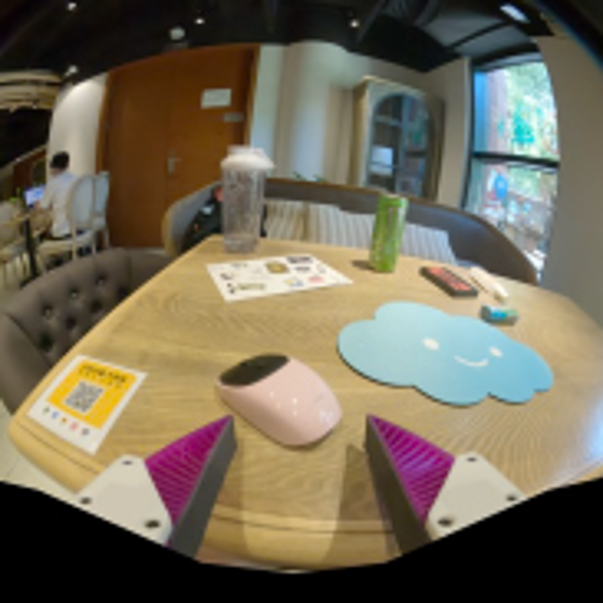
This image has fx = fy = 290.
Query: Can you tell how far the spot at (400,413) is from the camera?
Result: 0.228 m
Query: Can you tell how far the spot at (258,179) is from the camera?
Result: 0.517 m
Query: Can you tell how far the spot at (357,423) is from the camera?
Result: 0.217 m
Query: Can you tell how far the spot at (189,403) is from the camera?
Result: 0.217 m
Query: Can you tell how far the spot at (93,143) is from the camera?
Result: 2.321 m
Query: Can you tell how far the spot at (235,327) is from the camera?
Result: 0.329 m
